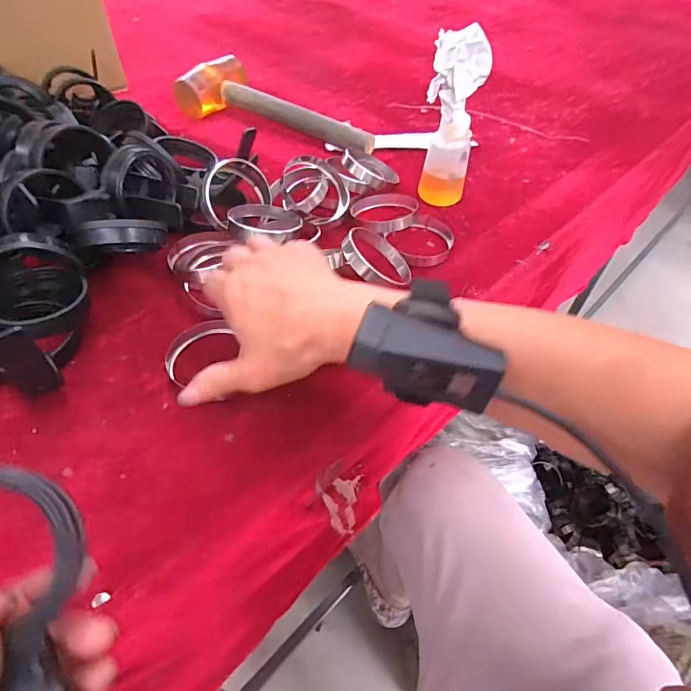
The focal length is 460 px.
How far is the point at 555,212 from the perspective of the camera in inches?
21.35

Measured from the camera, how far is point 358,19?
39.80 inches

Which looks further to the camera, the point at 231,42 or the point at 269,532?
the point at 231,42

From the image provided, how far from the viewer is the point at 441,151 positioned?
1.609 feet

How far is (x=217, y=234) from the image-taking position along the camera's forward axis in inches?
17.73

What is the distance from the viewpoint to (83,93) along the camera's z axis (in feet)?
2.048

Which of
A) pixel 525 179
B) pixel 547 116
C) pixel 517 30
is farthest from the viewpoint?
pixel 517 30

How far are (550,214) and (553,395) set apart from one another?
38.8 centimetres

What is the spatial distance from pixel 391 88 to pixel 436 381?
0.706 meters

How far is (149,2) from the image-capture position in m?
1.004

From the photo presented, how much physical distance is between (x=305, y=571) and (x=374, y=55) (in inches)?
35.47

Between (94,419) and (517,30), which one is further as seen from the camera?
(517,30)

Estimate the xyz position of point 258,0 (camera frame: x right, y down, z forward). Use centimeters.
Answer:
(-19.6, -77.4, 102.2)

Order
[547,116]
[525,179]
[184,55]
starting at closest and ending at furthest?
[525,179] → [547,116] → [184,55]

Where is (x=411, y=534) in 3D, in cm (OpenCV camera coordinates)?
(6.1, 17.6, 42.4)

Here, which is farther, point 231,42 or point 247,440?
point 231,42

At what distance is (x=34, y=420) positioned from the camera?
324mm

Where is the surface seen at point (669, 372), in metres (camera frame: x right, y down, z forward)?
(0.140, 0.012, 0.197)

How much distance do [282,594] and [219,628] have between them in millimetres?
63

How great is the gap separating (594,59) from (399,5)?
497 mm

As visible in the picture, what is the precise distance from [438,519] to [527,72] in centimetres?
84.5

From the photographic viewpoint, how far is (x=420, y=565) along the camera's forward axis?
0.405 meters

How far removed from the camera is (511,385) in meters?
0.234
